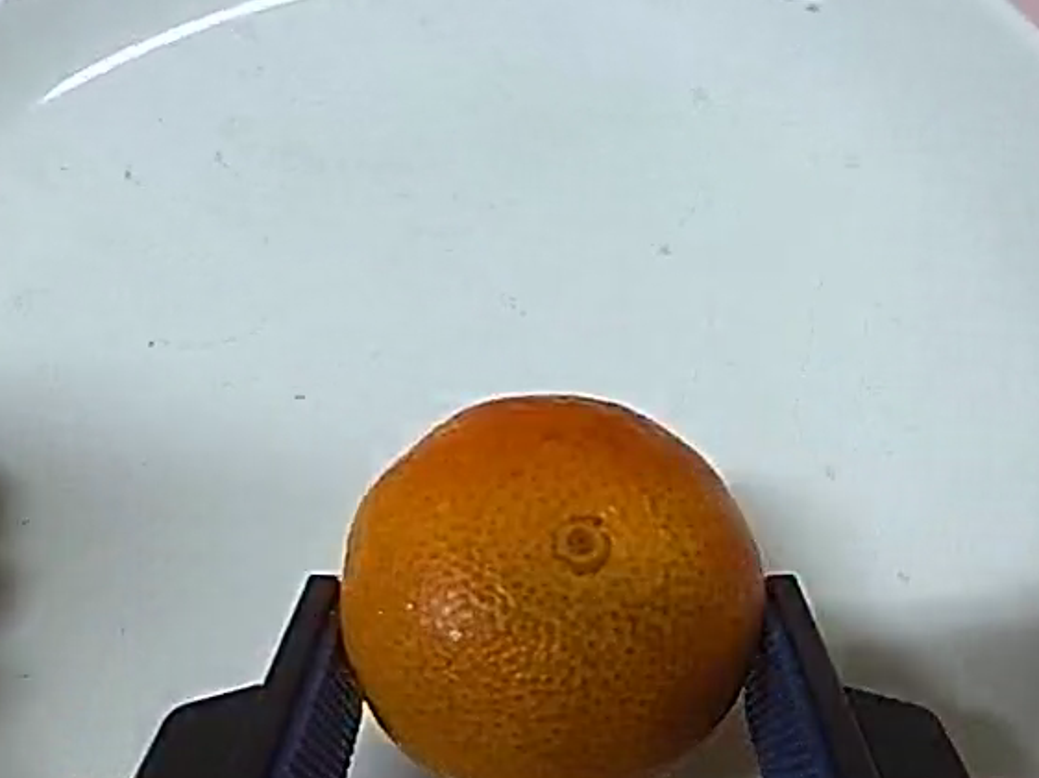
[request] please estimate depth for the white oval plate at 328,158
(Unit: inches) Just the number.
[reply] 7.9
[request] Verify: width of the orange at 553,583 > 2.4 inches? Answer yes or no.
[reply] no
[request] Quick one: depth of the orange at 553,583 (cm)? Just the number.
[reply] 10.0
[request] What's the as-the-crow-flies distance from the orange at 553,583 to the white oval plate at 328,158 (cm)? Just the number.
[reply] 12.1
